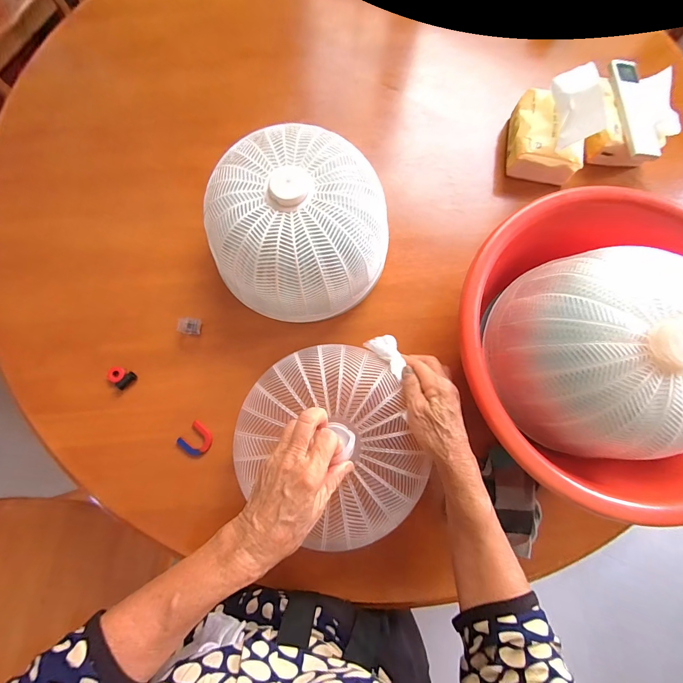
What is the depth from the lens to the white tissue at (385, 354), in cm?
39.5
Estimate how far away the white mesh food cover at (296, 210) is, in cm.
43.9
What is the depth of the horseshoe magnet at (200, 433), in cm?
44.6
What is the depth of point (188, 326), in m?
0.462
